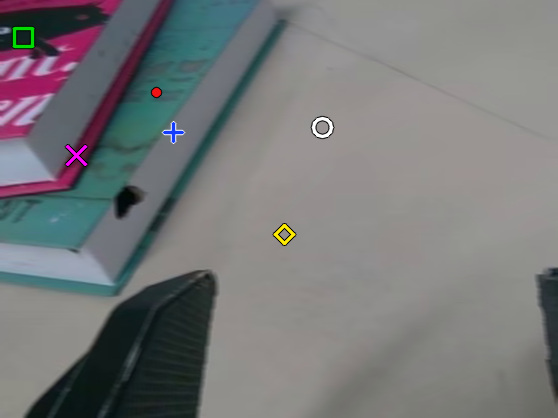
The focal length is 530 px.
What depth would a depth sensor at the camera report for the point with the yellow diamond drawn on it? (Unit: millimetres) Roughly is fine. It's roughly 226 millimeters from the lens.
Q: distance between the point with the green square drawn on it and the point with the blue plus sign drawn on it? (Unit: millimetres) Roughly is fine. I get 104 millimeters.
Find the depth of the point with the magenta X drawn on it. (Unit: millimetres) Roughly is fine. It's about 247 millimeters away.
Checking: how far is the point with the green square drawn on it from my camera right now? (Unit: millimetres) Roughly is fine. 290 millimeters, roughly.
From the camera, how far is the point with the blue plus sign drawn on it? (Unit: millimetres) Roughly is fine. It's about 258 millimeters away.
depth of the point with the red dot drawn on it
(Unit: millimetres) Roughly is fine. I'd say 278 millimeters.
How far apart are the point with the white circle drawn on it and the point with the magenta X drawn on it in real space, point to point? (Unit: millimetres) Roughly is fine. Straight line: 118 millimeters.
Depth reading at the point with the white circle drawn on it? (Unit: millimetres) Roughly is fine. Depth: 273 millimeters.
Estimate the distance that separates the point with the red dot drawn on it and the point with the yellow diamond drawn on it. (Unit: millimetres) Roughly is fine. Just about 109 millimeters.
